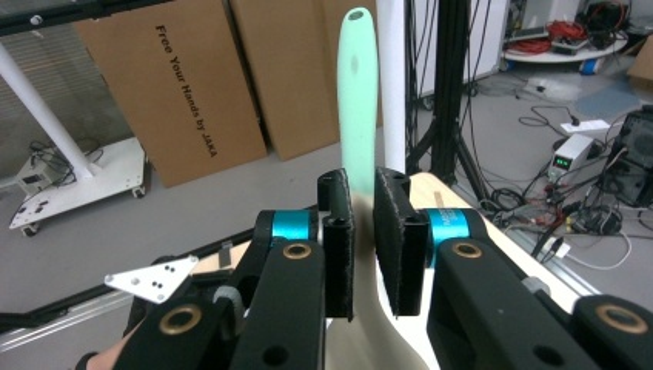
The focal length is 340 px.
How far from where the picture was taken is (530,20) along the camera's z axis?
2357mm

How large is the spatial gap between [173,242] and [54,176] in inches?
40.67

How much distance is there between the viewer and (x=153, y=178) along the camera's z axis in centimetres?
206.0

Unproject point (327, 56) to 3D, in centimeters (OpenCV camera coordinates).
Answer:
(0.7, -67.0, 174.7)

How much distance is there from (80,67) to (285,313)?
258.8cm

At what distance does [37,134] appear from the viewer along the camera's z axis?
2.02 meters

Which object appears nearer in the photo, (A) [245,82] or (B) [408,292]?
(B) [408,292]

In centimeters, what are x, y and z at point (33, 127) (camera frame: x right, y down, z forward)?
(-174.7, -34.2, 198.2)

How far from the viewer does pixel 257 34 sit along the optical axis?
1559 millimetres

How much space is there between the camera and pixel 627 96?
1.93 metres

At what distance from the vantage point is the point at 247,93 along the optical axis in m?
1.81

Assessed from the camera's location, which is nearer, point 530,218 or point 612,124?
point 530,218

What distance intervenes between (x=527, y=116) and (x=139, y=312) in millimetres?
2181

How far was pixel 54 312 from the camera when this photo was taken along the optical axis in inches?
52.81

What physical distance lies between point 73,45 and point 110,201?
0.95 m

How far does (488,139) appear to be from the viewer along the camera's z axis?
6.064 ft
